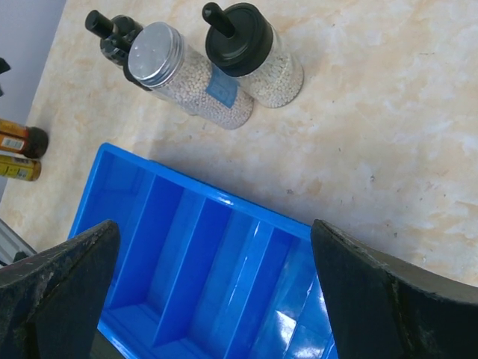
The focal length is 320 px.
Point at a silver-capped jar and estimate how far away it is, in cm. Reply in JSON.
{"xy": [171, 69], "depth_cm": 28.7}
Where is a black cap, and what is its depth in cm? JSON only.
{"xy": [240, 37], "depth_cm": 28.9}
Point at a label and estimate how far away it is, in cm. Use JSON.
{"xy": [6, 166], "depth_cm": 60.3}
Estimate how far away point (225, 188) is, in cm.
40.3
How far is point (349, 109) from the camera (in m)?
0.336
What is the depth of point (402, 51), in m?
0.317
